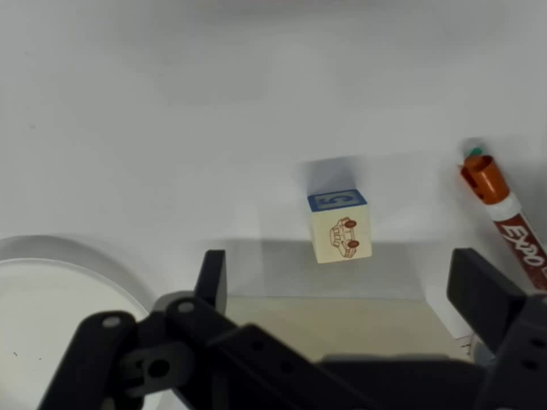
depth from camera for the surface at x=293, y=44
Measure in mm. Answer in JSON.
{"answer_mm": 221}
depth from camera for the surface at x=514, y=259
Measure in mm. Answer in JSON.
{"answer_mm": 261}
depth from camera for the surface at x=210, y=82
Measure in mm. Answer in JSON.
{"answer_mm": 225}
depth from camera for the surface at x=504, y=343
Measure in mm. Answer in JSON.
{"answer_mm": 93}
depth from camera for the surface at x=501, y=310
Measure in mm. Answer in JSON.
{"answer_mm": 128}
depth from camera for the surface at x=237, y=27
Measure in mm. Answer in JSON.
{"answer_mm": 217}
